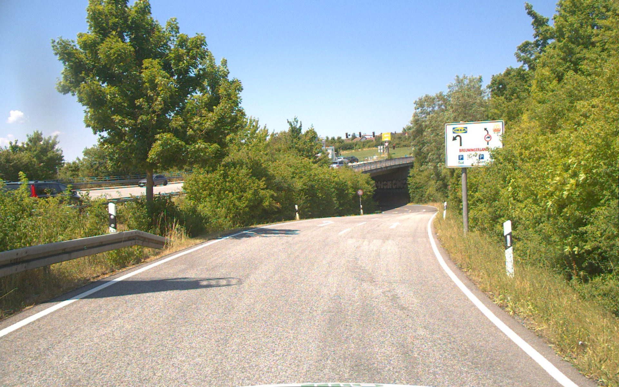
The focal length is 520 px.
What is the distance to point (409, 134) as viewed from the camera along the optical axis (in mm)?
53501

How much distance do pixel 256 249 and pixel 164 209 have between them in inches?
189

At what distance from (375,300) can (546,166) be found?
16.8 ft

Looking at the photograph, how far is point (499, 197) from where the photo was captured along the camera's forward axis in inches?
570

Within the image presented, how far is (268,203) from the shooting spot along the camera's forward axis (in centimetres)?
2623

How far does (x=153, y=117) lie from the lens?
14650 millimetres

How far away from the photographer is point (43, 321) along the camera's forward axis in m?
5.77

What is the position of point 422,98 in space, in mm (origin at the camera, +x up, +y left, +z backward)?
(9228, -11380, -54757)

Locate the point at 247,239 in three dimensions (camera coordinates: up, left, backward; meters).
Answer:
(-1.35, 1.95, -15.08)

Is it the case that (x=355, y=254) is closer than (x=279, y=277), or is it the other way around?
(x=279, y=277)

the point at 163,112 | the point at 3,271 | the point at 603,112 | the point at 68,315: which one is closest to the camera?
the point at 68,315

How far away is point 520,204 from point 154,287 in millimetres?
8814

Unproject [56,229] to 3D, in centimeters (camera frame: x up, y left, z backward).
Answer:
(-75, 518, -1046)

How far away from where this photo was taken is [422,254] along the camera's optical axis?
12.8m

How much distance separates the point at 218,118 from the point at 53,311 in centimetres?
1066

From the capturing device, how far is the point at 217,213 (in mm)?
22961

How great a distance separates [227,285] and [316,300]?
168cm

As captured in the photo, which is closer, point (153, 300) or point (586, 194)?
point (153, 300)

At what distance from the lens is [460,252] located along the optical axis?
475 inches

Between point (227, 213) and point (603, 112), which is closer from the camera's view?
point (603, 112)

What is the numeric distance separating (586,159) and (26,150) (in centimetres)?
6335

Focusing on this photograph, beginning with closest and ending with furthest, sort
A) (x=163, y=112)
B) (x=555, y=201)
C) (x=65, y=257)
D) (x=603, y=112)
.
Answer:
(x=65, y=257)
(x=555, y=201)
(x=603, y=112)
(x=163, y=112)

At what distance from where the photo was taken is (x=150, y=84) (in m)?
14.8
